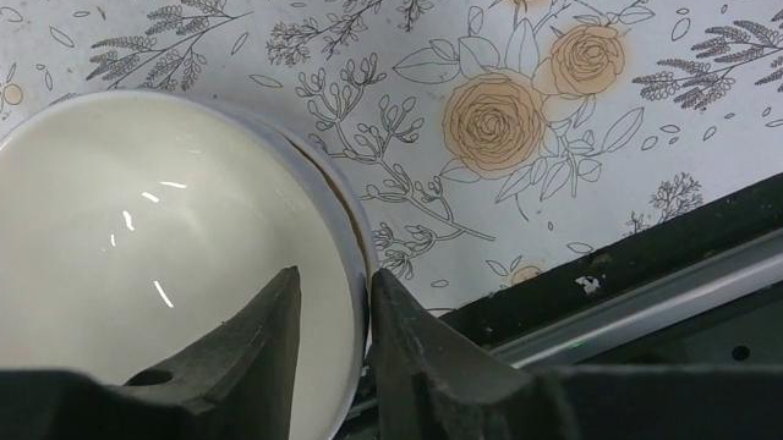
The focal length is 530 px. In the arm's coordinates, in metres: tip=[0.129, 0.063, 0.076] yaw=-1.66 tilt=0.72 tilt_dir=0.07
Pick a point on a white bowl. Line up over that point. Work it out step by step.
White bowl: pixel (143, 204)
Going straight down, the gripper lands at: (335, 281)
Gap right in the image: about -0.059 m
Gap up in the image: about 0.020 m
Image right, in the arm's axes = (cos(yaw), sin(yaw)) = (cos(-1.66), sin(-1.66)) = (-0.089, -0.996)
Image up, in the arm's axes = (-sin(yaw), cos(yaw)) = (0.996, -0.089)
Move = gap right * image right + gap up * image up = -0.059 * (-0.089, -0.996) + 0.020 * (0.996, -0.089) = (0.025, 0.057) m
Goal = tip + move = (0.129, 0.063) + (0.025, 0.057) = (0.154, 0.120) m
Distance to move = sqrt(0.025^2 + 0.057^2) = 0.062 m
Lined up before the move (within 0.02 m)? 0.062 >= 0.02, so no
